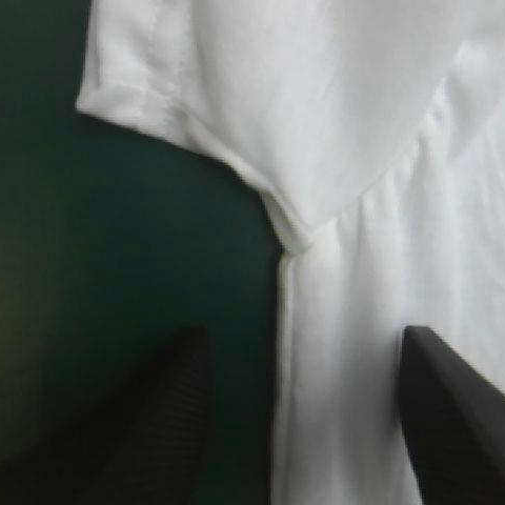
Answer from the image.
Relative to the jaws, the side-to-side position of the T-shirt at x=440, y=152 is 33 millimeters right.
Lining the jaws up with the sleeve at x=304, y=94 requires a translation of 1 millimeter left and 58 millimeters up.
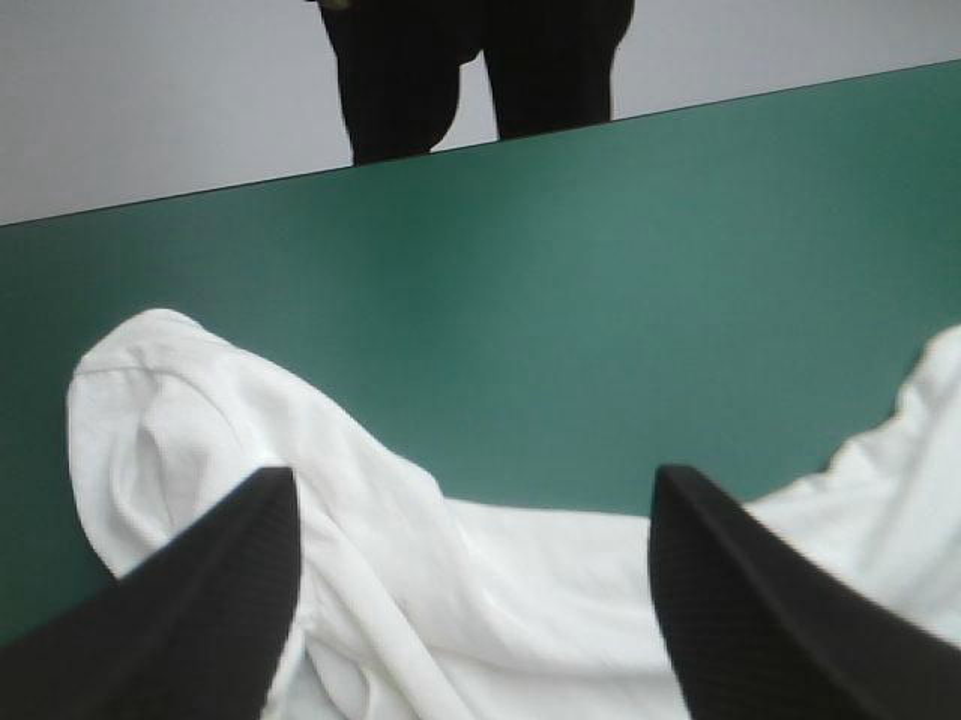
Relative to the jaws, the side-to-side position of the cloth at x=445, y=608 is 14 millimeters left.
